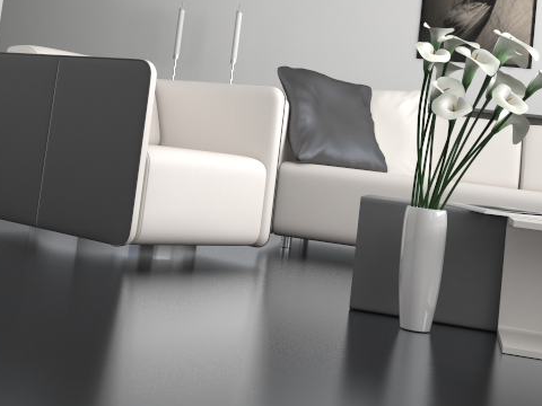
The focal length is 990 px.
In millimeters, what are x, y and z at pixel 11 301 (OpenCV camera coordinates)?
(-587, 221, 2291)

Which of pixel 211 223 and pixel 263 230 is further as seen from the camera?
pixel 263 230

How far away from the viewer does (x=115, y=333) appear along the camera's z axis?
2097 millimetres

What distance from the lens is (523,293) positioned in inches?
109

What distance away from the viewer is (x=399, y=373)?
2082mm

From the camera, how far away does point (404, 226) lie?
2.65 metres

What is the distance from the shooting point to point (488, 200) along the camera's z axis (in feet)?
14.0

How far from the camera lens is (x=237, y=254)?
13.1 feet

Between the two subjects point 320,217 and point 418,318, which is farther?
point 320,217

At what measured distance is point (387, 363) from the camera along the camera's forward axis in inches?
85.5

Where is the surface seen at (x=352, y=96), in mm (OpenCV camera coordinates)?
(390, -507, 4746)

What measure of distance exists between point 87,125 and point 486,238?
1.38 metres

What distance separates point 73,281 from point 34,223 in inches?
33.9

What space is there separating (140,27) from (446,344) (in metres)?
5.10

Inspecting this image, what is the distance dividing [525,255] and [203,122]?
1.62 m

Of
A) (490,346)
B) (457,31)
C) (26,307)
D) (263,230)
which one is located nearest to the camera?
(26,307)

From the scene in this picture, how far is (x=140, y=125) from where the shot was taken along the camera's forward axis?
3.22 meters

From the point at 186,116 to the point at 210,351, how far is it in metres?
2.10

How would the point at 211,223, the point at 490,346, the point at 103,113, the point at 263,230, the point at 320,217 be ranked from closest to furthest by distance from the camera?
1. the point at 490,346
2. the point at 103,113
3. the point at 211,223
4. the point at 263,230
5. the point at 320,217

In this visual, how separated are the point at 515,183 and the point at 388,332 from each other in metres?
2.42

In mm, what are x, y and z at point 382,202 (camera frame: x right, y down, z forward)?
(311, -5, 2856)

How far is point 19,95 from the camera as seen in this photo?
141 inches

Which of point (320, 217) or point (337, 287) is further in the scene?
point (320, 217)
